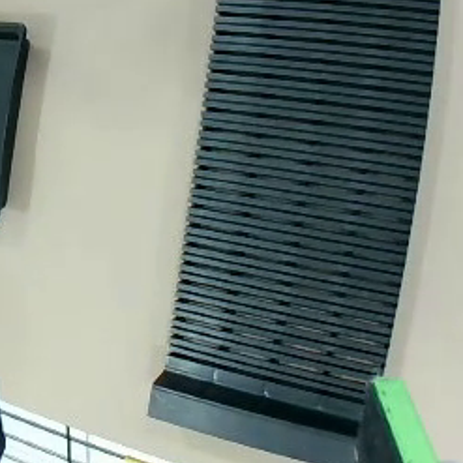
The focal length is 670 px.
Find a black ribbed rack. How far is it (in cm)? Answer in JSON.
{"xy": [310, 150], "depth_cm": 50.7}
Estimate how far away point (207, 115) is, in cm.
54.0
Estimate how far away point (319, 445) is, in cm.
48.3
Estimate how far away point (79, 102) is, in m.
0.611
